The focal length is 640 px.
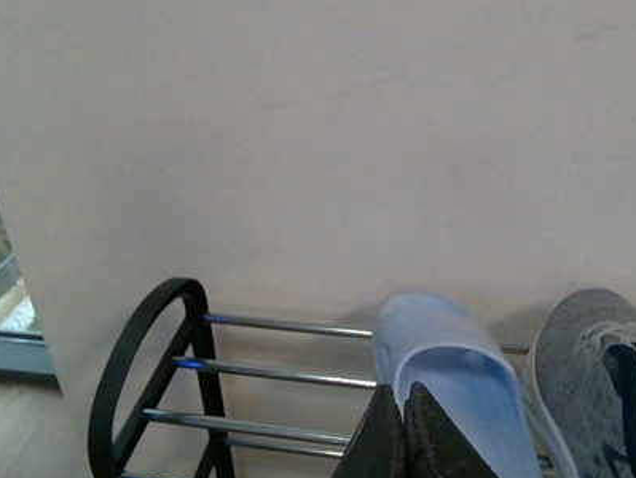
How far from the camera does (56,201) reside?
0.58m

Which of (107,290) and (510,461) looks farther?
(107,290)

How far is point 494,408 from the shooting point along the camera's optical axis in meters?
0.42

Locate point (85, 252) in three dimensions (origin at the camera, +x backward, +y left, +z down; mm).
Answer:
(-608, 218, 13)

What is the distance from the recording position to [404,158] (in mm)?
505

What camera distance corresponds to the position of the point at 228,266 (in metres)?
0.59

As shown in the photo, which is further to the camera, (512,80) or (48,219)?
(48,219)

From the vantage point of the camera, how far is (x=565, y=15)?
0.43 meters

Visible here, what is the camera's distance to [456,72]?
0.46 m

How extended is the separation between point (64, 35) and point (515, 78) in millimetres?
342

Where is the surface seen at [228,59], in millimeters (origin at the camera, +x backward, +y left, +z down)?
(-488, 67, -135)

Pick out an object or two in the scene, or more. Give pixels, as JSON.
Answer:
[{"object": "shoe rack", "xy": [145, 351]}]

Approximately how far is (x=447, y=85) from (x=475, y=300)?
195mm

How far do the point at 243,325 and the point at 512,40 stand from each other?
0.34 metres

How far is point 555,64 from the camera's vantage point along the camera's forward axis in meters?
0.45

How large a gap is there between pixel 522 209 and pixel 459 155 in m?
0.07

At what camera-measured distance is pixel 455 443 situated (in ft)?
0.27

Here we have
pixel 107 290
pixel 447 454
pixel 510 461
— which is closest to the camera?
pixel 447 454
